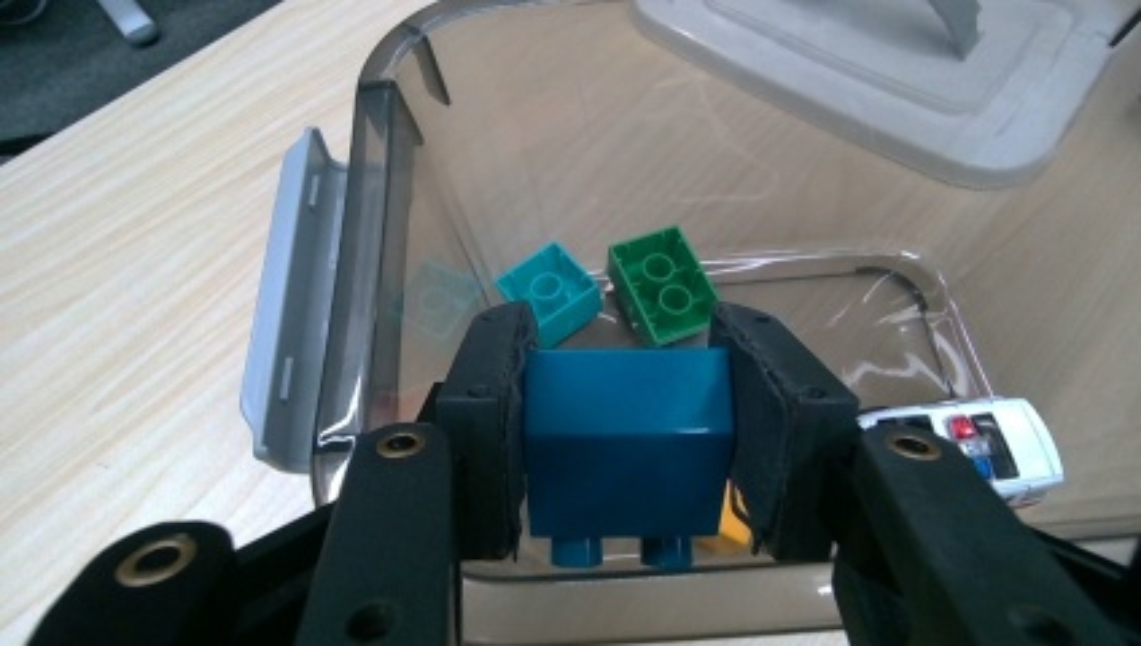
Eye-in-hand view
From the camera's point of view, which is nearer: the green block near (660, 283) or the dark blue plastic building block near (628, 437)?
dark blue plastic building block
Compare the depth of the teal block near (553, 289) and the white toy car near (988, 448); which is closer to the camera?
white toy car
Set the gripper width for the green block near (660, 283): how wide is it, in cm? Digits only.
3.5
